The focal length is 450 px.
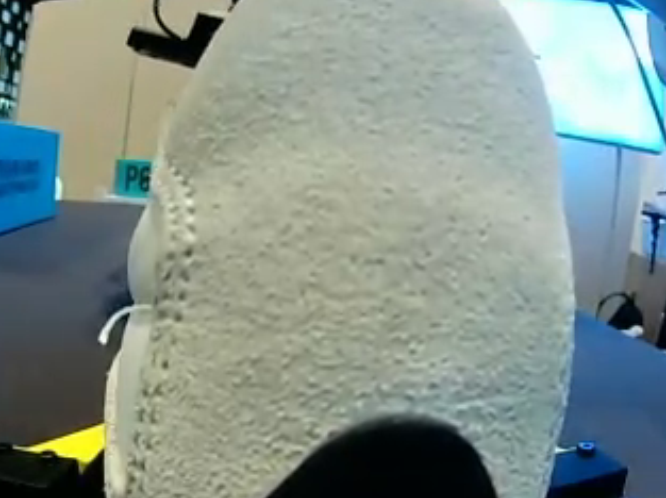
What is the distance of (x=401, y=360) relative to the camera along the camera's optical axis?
0.200 feet

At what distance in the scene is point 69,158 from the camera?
7.264 feet

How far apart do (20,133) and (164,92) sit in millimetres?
1956

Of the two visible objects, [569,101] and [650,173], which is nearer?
[569,101]

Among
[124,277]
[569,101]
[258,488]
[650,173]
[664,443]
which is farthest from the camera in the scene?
[650,173]

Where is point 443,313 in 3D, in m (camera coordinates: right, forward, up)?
(0.016, 0.063, -0.009)

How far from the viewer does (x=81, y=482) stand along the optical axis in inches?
3.18

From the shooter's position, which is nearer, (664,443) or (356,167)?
(356,167)

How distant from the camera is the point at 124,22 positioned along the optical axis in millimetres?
2129

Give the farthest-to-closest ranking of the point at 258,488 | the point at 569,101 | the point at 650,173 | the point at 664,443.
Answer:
the point at 650,173, the point at 569,101, the point at 664,443, the point at 258,488

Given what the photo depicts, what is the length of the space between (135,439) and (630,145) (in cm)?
200.1

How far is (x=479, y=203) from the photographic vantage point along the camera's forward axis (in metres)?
0.07

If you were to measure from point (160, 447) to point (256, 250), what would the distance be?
0.03 m

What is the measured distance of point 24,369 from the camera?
0.552 ft

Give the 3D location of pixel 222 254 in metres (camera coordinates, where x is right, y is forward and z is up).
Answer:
(-0.016, 0.063, -0.001)

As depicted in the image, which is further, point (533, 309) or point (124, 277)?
point (124, 277)

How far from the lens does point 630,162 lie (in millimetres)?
2430

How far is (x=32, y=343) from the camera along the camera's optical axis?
19.6 centimetres

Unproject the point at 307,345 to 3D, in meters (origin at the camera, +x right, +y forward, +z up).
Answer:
(-0.003, 0.061, -0.013)

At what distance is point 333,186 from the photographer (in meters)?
0.06

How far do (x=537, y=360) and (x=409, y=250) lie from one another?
28 millimetres

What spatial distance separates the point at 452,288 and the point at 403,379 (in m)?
0.01

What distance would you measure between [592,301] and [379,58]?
289.9 cm
